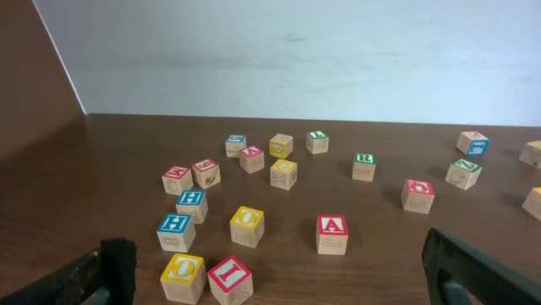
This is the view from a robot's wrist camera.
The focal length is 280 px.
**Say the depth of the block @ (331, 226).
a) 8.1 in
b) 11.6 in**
b

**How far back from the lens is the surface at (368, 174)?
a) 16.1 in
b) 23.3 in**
a

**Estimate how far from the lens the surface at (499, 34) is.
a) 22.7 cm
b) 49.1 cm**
b

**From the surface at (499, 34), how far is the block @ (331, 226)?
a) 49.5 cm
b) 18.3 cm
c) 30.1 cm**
a

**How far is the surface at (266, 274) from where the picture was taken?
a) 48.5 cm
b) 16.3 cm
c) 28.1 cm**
c

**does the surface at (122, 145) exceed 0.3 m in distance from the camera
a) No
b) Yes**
b

